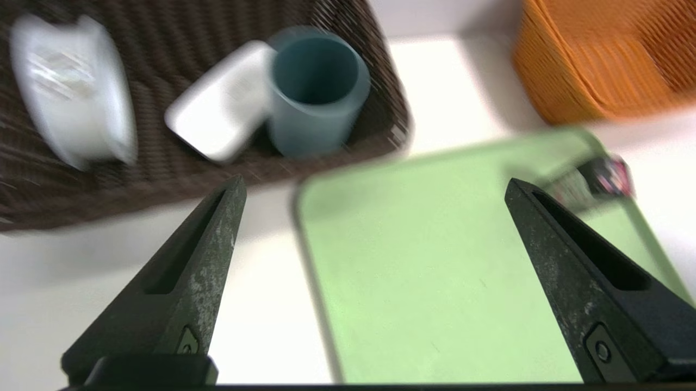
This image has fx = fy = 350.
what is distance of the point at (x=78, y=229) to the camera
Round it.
29 cm.

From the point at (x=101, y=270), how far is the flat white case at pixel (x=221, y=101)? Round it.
17 cm.

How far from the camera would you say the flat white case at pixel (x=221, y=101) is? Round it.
31 cm.

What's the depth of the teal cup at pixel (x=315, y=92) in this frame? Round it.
32 cm.

